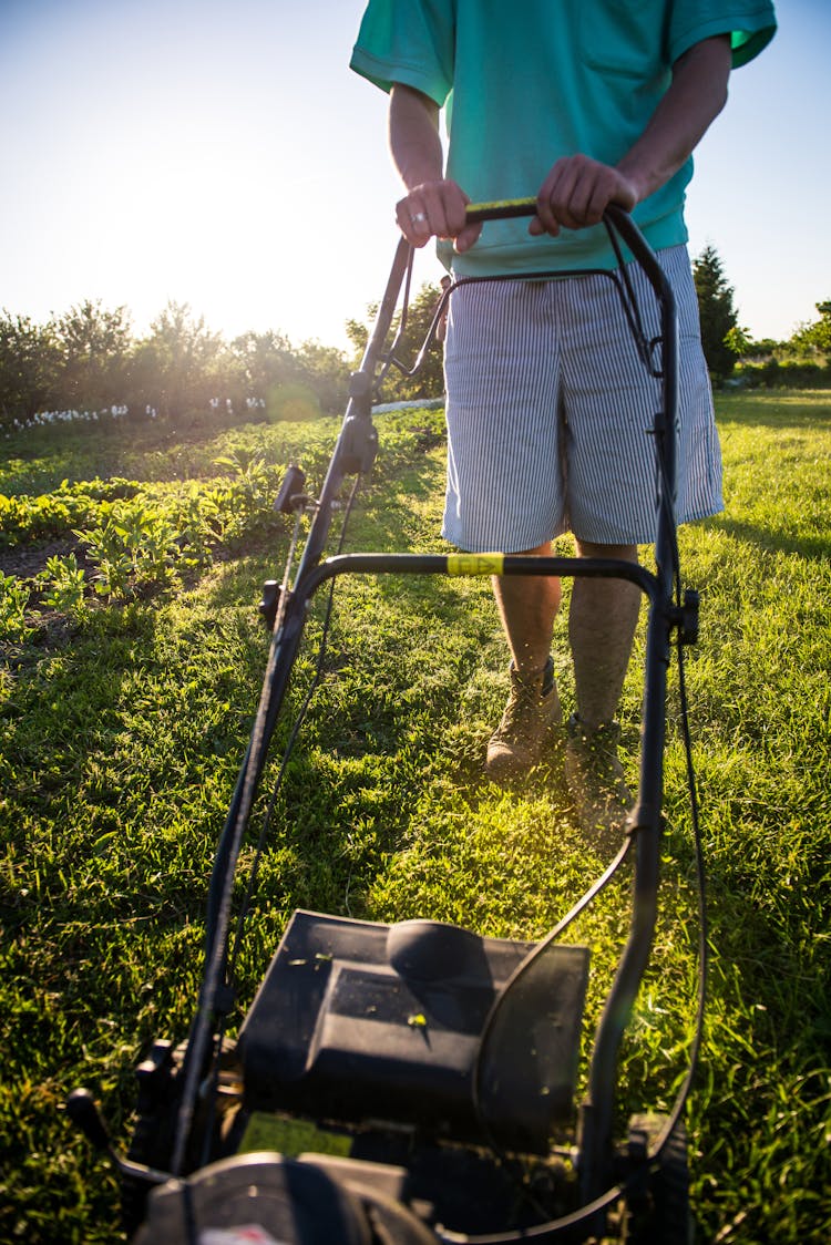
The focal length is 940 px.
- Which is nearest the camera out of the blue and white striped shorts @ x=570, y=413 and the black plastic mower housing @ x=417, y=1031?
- The black plastic mower housing
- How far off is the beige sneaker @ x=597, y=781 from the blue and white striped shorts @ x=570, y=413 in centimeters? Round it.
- About 66 cm
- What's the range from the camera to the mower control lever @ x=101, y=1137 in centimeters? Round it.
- About 97 cm
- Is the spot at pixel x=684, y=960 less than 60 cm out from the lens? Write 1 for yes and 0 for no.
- 0
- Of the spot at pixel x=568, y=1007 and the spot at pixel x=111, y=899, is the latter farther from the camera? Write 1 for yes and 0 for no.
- 1
